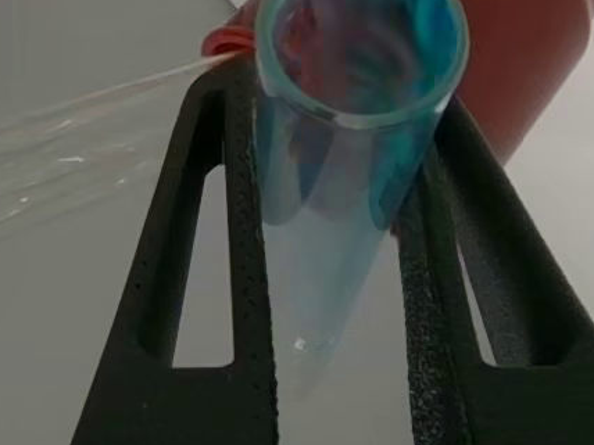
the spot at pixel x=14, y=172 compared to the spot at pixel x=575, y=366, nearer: spot at pixel x=575, y=366
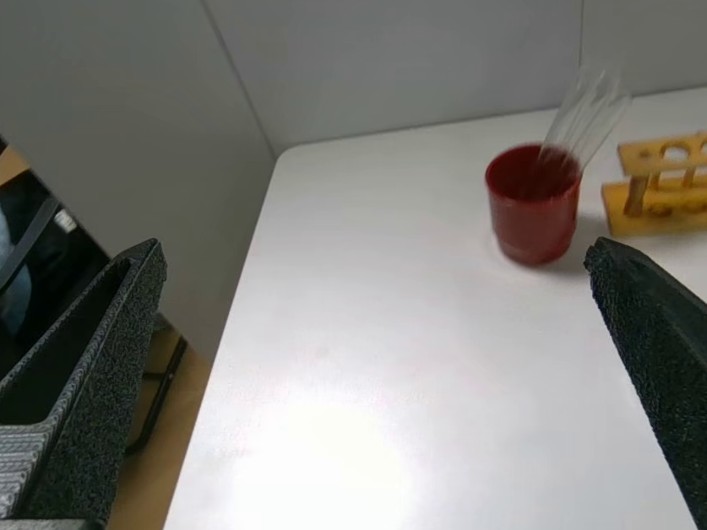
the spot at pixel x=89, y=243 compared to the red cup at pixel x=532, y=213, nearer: red cup at pixel x=532, y=213
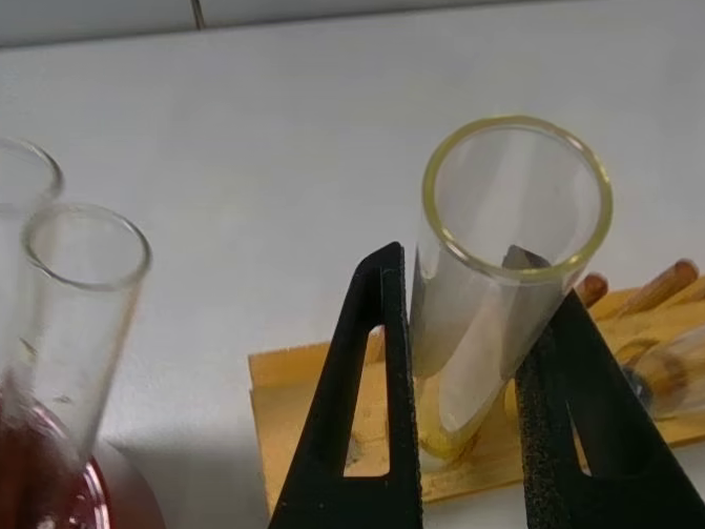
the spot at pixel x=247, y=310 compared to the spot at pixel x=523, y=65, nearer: spot at pixel x=247, y=310
